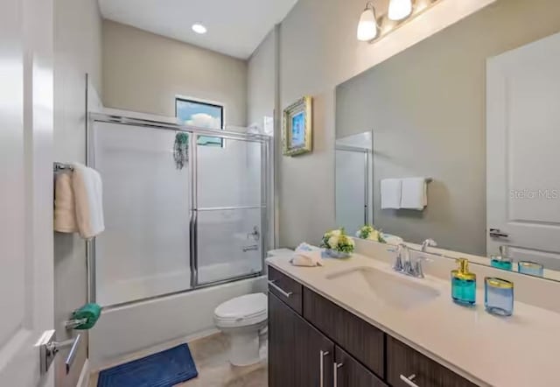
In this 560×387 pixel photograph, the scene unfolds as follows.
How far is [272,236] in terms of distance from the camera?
2855 mm

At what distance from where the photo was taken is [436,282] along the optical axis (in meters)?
1.15

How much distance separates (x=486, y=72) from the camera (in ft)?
3.50

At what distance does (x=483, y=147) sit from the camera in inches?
42.5

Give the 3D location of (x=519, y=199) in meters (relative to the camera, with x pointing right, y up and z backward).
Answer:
(0.92, -0.02, -0.98)

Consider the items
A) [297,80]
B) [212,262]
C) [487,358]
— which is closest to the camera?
[487,358]

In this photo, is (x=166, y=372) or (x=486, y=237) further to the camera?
(x=166, y=372)

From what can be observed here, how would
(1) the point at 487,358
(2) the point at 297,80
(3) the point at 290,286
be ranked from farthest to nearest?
(2) the point at 297,80
(3) the point at 290,286
(1) the point at 487,358

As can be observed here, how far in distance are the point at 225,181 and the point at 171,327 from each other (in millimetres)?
1642

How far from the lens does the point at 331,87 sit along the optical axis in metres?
1.97

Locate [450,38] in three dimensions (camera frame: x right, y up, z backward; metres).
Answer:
(0.80, 0.73, -1.20)

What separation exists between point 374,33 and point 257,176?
6.11 ft

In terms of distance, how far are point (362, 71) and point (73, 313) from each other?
2.27 metres

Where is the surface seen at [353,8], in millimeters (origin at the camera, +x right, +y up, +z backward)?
(495, 1253, -1737)

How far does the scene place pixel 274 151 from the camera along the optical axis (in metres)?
2.80

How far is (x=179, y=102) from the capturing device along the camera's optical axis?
10.3 ft

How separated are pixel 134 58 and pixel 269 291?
286 centimetres

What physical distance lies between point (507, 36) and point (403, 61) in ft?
1.54

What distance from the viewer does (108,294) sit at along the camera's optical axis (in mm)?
2346

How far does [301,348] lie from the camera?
123 centimetres

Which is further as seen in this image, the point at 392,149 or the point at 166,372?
the point at 166,372

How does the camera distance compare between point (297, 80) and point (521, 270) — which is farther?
point (297, 80)

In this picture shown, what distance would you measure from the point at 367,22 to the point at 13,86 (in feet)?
5.51
